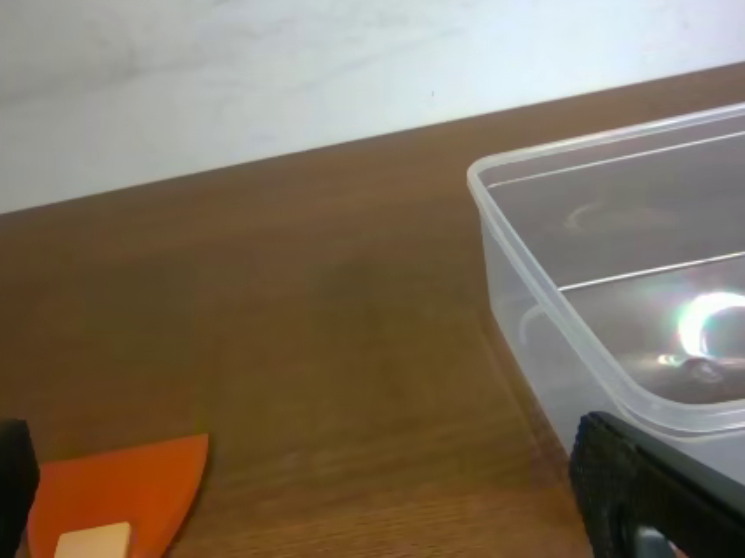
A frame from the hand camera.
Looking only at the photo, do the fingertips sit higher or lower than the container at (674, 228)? Lower
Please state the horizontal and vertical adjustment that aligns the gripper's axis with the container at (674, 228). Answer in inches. Right 8.6 inches; down 2.6 inches
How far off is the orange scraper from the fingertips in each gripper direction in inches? Left 3.7 inches; down 6.4 inches; forward 5.2 inches
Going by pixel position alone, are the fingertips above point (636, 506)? Yes
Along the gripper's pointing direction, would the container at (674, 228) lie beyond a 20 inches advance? No
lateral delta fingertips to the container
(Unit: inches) Right 8.6 inches
